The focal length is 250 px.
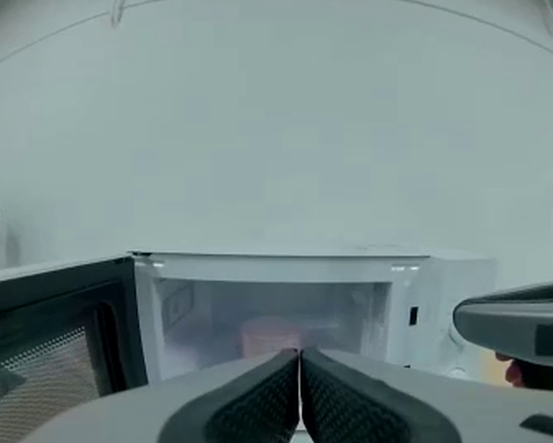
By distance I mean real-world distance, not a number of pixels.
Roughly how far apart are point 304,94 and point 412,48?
569 millimetres

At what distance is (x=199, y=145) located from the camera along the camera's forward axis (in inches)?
36.05

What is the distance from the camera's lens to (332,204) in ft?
2.96

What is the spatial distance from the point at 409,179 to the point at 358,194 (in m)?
0.22

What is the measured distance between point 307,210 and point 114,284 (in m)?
0.74

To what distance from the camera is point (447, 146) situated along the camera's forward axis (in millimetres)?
886

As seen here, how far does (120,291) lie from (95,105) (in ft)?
3.68

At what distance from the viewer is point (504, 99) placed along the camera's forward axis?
87.5 cm

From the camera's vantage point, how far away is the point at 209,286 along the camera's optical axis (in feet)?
1.63

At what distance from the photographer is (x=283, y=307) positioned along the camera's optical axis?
53.5 cm

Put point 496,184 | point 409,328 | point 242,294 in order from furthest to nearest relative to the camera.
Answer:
point 496,184 > point 242,294 > point 409,328

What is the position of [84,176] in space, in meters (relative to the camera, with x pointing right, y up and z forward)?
(-0.832, 0.200, 0.931)

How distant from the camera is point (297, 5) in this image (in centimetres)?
90.6

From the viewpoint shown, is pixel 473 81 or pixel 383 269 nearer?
pixel 383 269

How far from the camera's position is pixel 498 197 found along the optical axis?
0.88 metres

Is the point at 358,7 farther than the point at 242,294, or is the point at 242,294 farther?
the point at 358,7

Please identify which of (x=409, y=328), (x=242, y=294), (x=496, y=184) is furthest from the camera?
(x=496, y=184)

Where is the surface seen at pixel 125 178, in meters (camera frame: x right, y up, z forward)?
(-0.612, 0.179, 0.925)

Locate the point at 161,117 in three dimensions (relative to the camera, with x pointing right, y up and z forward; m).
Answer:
(-0.464, 0.420, 0.921)

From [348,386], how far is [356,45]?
119.9cm

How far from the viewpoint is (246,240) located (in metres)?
0.91

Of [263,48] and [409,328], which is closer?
[409,328]

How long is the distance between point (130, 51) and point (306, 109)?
851mm
